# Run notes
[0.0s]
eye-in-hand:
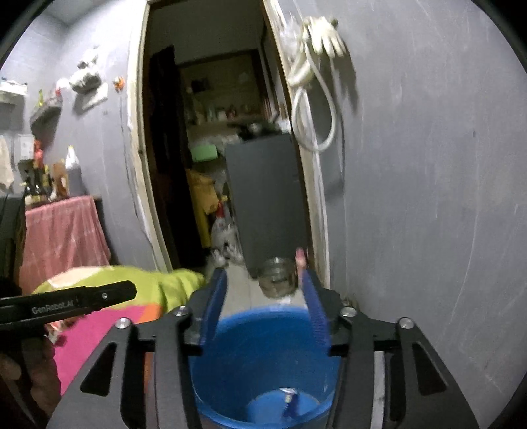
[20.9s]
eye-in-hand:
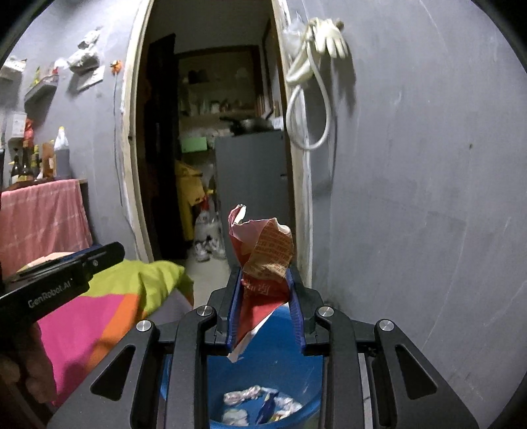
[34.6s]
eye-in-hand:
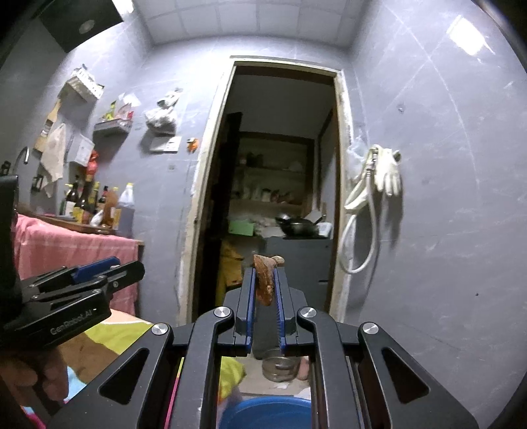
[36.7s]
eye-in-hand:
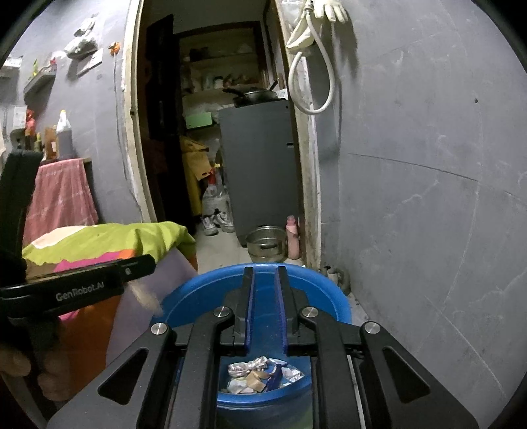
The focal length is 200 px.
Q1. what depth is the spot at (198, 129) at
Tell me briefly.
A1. The spot at (198, 129) is at a depth of 170.2 cm.

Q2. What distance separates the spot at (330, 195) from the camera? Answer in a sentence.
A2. In this image, the depth of the spot at (330, 195) is roughly 80.6 cm.

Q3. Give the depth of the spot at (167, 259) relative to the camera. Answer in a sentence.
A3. Relative to the camera, the spot at (167, 259) sits at a depth of 29.0 cm.

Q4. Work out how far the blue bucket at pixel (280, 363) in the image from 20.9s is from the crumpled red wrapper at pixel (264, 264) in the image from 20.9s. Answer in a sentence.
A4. distance from the blue bucket at pixel (280, 363) in the image from 20.9s to the crumpled red wrapper at pixel (264, 264) in the image from 20.9s is roughly 38.7 cm

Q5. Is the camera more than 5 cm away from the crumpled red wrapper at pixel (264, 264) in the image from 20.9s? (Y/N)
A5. Y

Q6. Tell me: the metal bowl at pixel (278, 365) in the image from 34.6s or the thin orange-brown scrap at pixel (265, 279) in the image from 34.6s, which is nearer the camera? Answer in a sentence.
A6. Depth-wise, of the metal bowl at pixel (278, 365) in the image from 34.6s and the thin orange-brown scrap at pixel (265, 279) in the image from 34.6s, the nearer is the thin orange-brown scrap.

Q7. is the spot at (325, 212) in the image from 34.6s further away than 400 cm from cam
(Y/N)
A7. N

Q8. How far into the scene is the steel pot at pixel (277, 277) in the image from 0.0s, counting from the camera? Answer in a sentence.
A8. The depth of the steel pot at pixel (277, 277) in the image from 0.0s is 103.4 cm.

